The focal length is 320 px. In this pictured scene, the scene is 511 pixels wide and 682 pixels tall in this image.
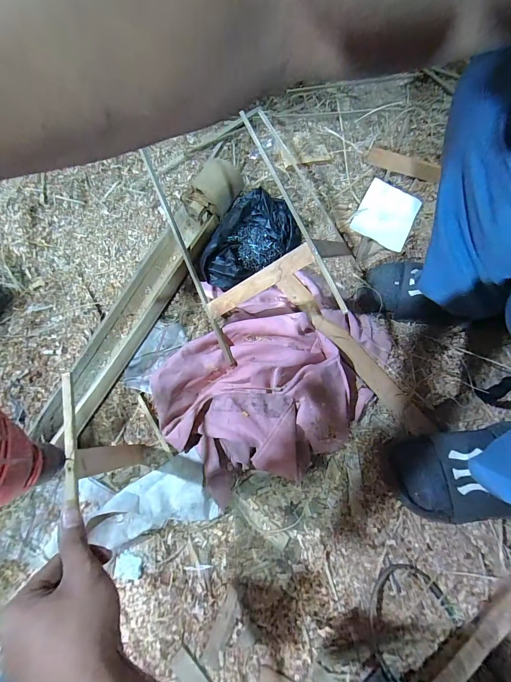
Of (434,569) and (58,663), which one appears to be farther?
(434,569)

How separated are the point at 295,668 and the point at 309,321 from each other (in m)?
0.451

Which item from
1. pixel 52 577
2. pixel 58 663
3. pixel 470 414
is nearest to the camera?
pixel 58 663

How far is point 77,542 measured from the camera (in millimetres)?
296

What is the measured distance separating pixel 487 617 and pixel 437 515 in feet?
0.355

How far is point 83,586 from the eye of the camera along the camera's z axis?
0.267m

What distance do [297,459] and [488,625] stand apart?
285 millimetres

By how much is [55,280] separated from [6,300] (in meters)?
0.089

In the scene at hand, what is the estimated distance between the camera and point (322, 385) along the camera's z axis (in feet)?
1.594

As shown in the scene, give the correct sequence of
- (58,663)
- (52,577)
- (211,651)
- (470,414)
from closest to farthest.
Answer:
(58,663), (52,577), (211,651), (470,414)

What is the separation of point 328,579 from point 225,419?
0.823ft

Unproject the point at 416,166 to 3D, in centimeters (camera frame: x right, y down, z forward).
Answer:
(33.3, -36.7, 60.5)

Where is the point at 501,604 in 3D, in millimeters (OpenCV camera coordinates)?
(303, 315, 429)

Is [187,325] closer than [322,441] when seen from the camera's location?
No

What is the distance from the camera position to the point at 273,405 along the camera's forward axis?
49.3 cm

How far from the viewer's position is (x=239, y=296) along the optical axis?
47.9 cm

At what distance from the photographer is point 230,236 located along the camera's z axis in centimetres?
57.7

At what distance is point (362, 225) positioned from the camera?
0.590 meters

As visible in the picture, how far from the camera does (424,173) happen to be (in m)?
0.610

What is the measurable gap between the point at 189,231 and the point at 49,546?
0.533m

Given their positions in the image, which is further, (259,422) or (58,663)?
(259,422)

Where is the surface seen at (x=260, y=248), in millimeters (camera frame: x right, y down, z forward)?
(10, -182, 577)

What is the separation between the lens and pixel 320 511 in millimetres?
487
